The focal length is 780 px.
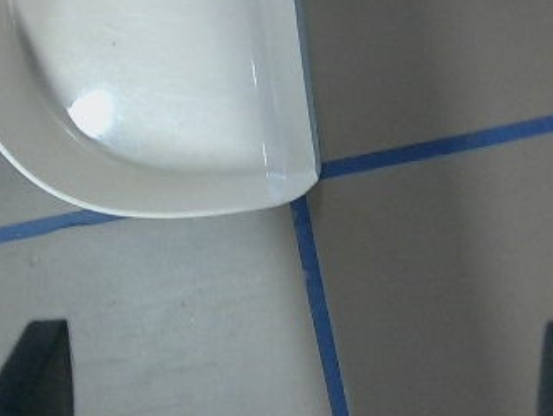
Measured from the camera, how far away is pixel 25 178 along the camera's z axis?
1.406 ft

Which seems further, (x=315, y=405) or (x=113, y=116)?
(x=315, y=405)

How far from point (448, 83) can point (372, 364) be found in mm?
167

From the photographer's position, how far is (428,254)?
448 millimetres

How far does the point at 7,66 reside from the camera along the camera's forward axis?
410mm

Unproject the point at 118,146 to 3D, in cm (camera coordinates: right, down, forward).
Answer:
(-8.9, -3.4, 43.0)

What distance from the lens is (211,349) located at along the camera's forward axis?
0.453m

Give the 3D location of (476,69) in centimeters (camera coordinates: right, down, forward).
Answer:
(11.1, -7.7, 43.1)

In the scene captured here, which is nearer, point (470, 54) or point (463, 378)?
point (470, 54)

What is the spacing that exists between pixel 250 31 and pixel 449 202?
0.485 ft

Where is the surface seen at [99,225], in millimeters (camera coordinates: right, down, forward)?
(-100, 10, 437)

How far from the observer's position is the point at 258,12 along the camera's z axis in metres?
0.413

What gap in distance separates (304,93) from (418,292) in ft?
0.435

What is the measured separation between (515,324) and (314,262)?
0.403ft

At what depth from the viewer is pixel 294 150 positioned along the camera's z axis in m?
0.436

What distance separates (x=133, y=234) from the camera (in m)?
0.439

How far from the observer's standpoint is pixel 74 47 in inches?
16.46

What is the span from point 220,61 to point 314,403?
0.673ft

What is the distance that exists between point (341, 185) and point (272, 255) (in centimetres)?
5.6

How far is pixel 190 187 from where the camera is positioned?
0.430 meters

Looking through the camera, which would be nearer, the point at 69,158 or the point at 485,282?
the point at 69,158
